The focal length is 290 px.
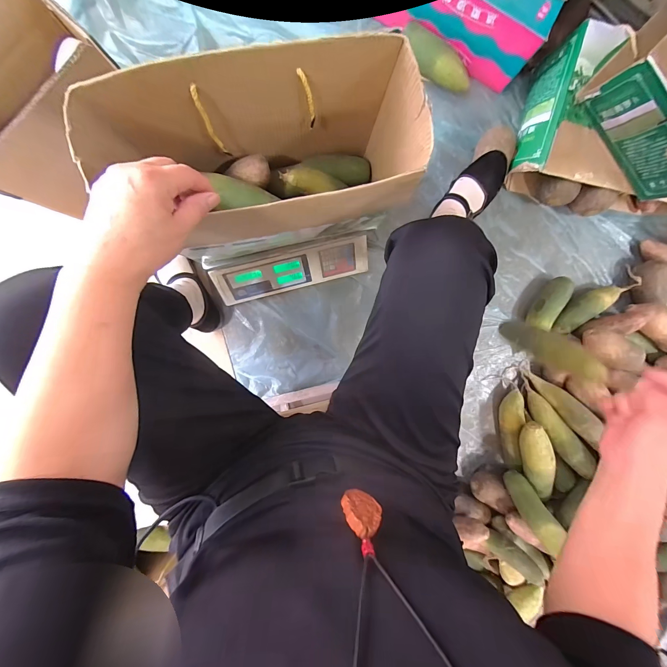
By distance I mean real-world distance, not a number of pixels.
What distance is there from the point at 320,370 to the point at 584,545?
525mm

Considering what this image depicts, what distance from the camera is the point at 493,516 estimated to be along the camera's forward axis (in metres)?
0.728

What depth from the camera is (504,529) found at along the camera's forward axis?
70.1 cm

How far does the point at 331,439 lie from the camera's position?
0.355m

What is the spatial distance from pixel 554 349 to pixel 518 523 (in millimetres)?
411

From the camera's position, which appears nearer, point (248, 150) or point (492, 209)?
point (248, 150)

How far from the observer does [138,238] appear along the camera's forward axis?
22.4 cm

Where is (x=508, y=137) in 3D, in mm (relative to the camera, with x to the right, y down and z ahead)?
(371, -414, 622)

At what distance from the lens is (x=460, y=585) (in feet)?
0.674

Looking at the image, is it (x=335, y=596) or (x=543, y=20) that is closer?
(x=335, y=596)

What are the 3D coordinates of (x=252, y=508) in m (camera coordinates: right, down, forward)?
(-0.081, 0.175, 0.295)

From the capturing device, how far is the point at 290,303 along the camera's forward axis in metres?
0.690

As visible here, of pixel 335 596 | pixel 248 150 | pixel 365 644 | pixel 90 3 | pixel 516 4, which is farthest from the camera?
pixel 90 3

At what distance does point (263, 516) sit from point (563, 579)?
327mm

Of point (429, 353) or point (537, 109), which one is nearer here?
point (429, 353)

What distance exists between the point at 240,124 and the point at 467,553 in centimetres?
100.0

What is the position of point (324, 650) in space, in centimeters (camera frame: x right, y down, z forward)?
(-0.5, 16.6, 15.4)

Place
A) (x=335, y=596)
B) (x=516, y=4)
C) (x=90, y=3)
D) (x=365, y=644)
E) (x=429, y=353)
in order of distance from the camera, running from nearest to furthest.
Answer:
(x=365, y=644), (x=335, y=596), (x=429, y=353), (x=516, y=4), (x=90, y=3)

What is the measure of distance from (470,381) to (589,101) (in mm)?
604

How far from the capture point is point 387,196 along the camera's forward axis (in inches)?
13.70

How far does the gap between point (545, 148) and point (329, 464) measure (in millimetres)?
726

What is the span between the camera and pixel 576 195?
65.9 centimetres

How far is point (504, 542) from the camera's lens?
0.654m
